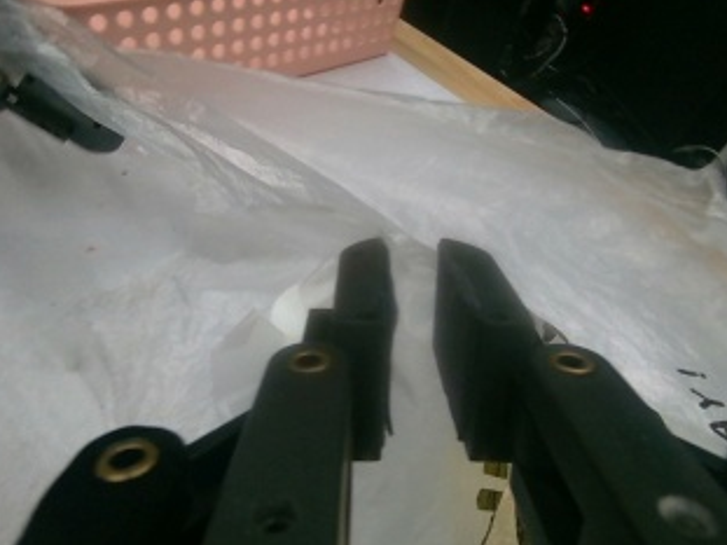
Measure how far point x=251, y=396 and point x=75, y=375 are from each other. Report lengths in inches. Leave out the unit.

2.9

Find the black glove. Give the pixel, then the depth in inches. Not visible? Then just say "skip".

skip

Find the basket wall and give the pixel. Not visible? Then just say "skip".

x=230, y=24

